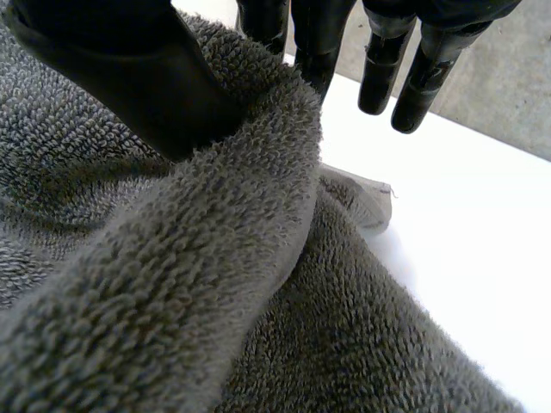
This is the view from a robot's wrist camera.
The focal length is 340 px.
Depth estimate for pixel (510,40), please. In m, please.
0.512
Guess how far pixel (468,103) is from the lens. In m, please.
0.571
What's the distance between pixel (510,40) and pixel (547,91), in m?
0.095
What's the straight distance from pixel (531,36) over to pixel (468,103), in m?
0.118
